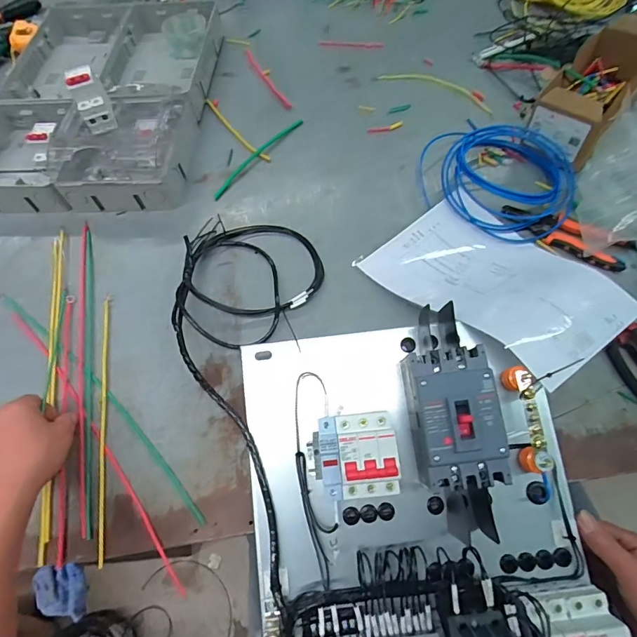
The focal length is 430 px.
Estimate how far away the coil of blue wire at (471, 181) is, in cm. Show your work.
Endpoints: (420, 184), (576, 184)
Physical span ≈ 23.5 cm
Span in the image = 576 − 420 = 156 px
Distance from the camera = focal length × physical span ÷ span in the image = 430 × 23.5 ÷ 156 = 64.8 cm
